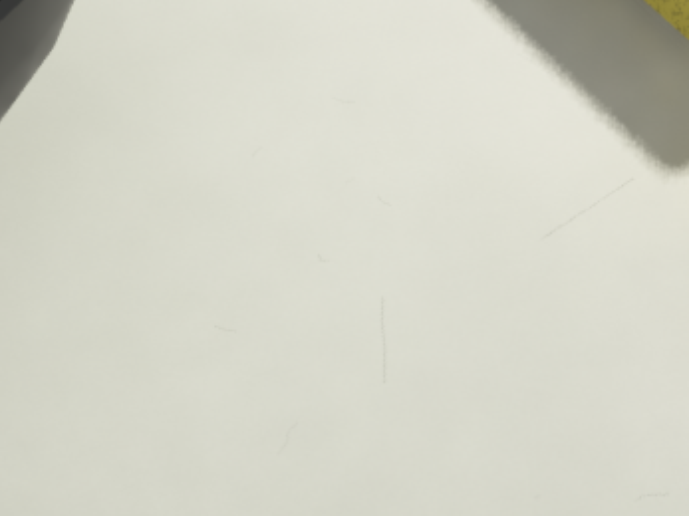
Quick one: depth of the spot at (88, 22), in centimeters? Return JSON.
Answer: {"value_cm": 48}
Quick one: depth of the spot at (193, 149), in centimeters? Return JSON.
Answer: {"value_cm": 45}
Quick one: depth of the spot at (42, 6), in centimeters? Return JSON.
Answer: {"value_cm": 39}
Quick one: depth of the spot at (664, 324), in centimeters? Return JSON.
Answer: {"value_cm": 42}
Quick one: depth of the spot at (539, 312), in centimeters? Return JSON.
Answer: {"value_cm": 42}
